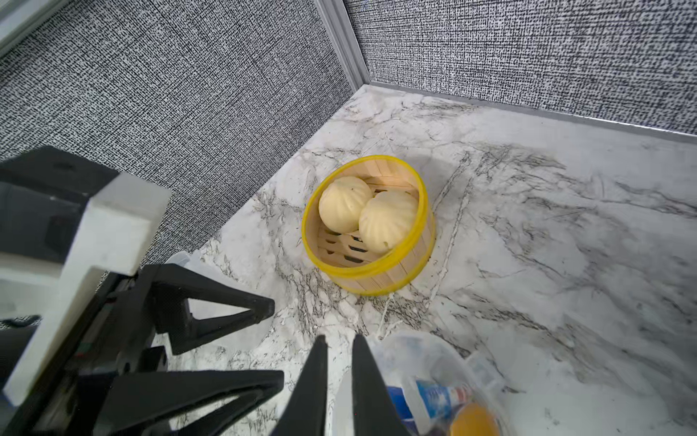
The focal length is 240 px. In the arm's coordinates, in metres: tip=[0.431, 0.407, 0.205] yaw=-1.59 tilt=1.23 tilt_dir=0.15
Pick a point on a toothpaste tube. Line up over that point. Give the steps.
Toothpaste tube: pixel (438, 396)
Spot straight below the gripper: (430, 404)
Error right in the picture ~ 0.025 m
Error up in the picture ~ -0.010 m (measured parallel to the ground, though from here the point appears above the landing spot)
Picture right, in the arm's axes = (cos(yaw), sin(yaw)) = (cos(-1.59), sin(-1.59)) = (-0.019, -1.000)
Picture up, in the arm's axes = (-sin(yaw), cos(yaw)) = (1.000, -0.019)
Move = error right * picture right + error up * picture up = 0.025 * (-0.019, -1.000) + (-0.010) * (1.000, -0.019) = (-0.010, -0.025) m
New position = tip + move = (0.431, 0.407) + (-0.010, -0.025) = (0.421, 0.382) m
Length of the move = sqrt((-0.010)**2 + (-0.025)**2) = 0.027 m
Already lined up (within 0.02 m)? 0.027 >= 0.02, so no
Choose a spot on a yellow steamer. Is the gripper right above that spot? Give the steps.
Yellow steamer: pixel (376, 271)
Spot straight below the gripper: (430, 404)
Error right in the picture ~ -0.020 m
Error up in the picture ~ 0.099 m
Picture right, in the arm's axes = (cos(yaw), sin(yaw)) = (cos(-1.59), sin(-1.59)) = (-0.019, -1.000)
Picture up, in the arm's axes = (-sin(yaw), cos(yaw)) = (1.000, -0.019)
Move = error right * picture right + error up * picture up = -0.020 * (-0.019, -1.000) + 0.099 * (1.000, -0.019) = (0.099, 0.018) m
New position = tip + move = (0.431, 0.407) + (0.099, 0.018) = (0.530, 0.425) m
Length of the move = sqrt(0.099**2 + 0.018**2) = 0.101 m
Lined up (within 0.02 m)? 0.101 >= 0.02, so no
